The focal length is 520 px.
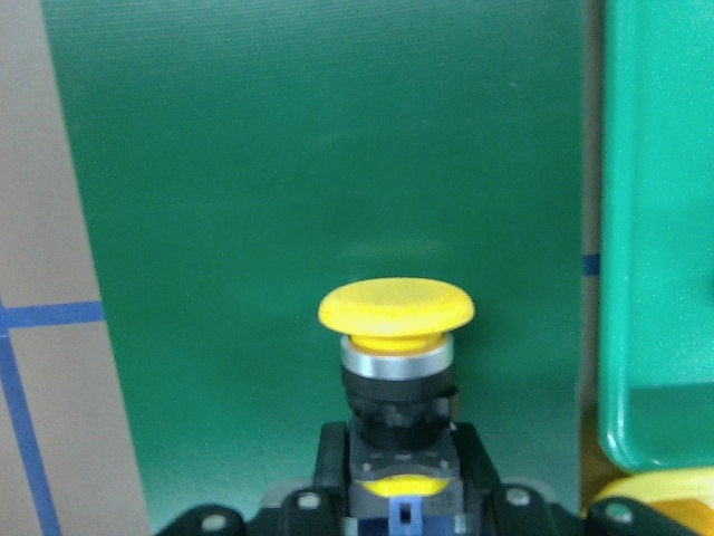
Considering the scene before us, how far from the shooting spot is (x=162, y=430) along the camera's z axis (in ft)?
0.618

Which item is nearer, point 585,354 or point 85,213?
point 85,213

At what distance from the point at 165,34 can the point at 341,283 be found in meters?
0.099

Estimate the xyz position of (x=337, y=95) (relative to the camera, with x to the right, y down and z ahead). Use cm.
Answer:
(-0.7, -5.5, 16.7)

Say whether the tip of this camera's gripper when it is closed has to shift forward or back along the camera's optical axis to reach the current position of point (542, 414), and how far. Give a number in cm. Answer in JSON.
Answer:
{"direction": "forward", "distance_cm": 3.1}

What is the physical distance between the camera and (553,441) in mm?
195

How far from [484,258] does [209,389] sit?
10.6 centimetres

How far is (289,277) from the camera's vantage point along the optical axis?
6.87 inches

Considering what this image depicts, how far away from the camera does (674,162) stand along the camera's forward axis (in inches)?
8.86

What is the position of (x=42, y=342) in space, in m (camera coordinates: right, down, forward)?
(-0.151, 0.035, 0.247)

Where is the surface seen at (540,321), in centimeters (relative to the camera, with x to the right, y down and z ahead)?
(6.4, 1.9, 18.5)

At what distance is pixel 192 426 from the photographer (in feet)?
0.613

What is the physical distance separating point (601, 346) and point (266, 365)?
0.156 metres

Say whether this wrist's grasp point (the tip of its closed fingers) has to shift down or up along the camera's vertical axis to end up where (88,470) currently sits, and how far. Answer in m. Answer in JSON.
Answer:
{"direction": "down", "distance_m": 0.045}

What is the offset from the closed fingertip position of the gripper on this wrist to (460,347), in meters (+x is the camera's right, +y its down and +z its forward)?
(0.023, -0.030, 0.020)

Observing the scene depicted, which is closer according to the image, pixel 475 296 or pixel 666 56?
pixel 475 296

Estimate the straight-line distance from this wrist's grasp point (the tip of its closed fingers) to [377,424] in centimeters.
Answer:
3.2

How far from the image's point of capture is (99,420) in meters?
0.256

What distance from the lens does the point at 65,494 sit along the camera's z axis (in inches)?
10.45

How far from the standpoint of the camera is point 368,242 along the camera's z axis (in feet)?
0.565

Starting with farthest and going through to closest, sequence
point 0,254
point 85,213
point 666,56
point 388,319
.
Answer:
1. point 0,254
2. point 666,56
3. point 85,213
4. point 388,319

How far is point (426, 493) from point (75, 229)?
0.643 ft

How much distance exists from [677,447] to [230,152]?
0.751 ft

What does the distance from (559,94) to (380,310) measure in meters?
0.100

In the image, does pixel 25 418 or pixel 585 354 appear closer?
pixel 585 354

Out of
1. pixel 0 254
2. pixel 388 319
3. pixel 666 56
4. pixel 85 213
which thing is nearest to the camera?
pixel 388 319

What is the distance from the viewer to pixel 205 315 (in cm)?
17.7
